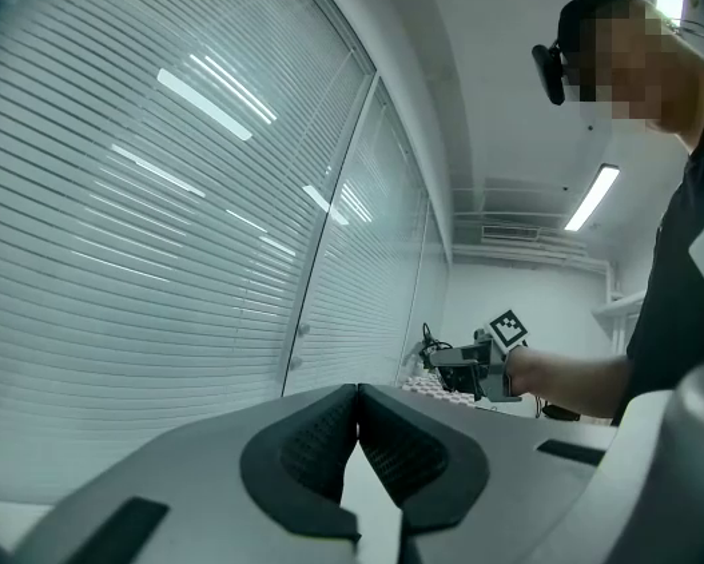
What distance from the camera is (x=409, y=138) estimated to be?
1.226m

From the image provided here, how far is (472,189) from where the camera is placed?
2.964 m

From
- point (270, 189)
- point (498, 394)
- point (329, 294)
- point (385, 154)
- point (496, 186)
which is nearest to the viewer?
point (498, 394)

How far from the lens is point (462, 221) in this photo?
12.113ft

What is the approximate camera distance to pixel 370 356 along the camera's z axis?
3.603ft

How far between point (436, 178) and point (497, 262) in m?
3.004

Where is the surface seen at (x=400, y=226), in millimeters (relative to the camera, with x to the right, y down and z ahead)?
(311, -363, 1267)

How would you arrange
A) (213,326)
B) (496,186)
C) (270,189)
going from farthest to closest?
1. (496,186)
2. (270,189)
3. (213,326)

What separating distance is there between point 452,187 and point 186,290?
385.4 centimetres

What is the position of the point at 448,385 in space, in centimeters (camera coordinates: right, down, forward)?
(18.5, 19.9, 33.7)

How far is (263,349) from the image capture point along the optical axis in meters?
0.508

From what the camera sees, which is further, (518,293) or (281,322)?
(518,293)

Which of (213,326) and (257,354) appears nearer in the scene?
(213,326)

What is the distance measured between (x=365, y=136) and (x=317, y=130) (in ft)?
1.145

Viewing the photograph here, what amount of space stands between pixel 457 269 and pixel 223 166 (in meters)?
4.501

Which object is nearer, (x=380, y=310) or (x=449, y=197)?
(x=380, y=310)

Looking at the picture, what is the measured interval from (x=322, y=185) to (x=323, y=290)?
36.1 cm

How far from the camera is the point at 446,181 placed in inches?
104.74

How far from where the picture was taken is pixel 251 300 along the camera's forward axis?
18.59 inches

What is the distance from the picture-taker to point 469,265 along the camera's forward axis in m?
4.013

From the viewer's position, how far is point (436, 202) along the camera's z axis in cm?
206.2

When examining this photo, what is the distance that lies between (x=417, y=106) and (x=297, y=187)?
1609mm

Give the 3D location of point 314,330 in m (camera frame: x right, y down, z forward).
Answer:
(-0.130, 0.168, 0.678)
